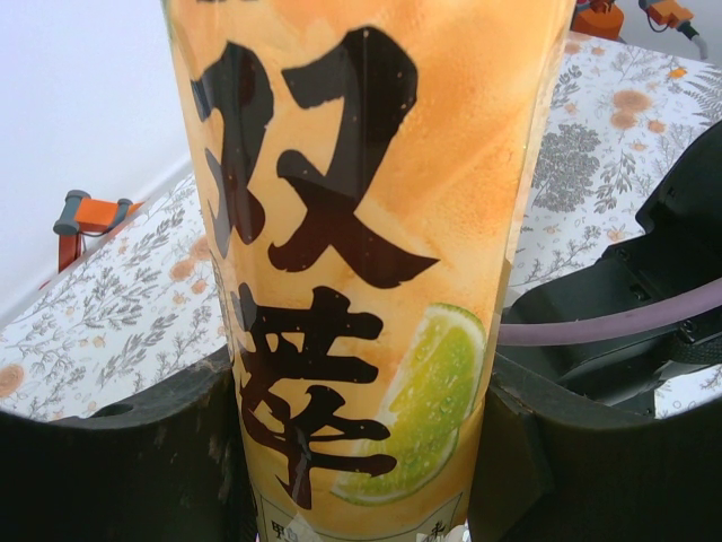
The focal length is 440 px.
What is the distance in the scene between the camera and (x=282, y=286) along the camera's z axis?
2.92 inches

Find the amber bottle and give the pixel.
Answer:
[361,226]

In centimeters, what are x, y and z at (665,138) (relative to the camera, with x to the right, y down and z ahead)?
(38.3, -16.6, 54.3)

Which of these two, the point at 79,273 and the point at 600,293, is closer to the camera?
the point at 600,293

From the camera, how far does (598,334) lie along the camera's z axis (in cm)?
15.5

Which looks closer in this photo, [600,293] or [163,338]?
[600,293]

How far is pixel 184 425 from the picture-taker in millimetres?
78

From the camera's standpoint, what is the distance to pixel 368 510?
0.314 feet

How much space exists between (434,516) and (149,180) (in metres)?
0.656

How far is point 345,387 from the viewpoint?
82 mm

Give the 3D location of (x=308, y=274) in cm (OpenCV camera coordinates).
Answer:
(-0.8, 0.0, 7.2)

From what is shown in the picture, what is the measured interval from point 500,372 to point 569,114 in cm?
59.5

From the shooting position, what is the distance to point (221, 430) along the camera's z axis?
0.097 m

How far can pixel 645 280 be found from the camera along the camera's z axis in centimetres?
18.2

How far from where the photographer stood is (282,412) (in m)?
0.088

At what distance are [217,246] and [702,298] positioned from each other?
16.0 centimetres

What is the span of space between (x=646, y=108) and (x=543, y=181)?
0.190m
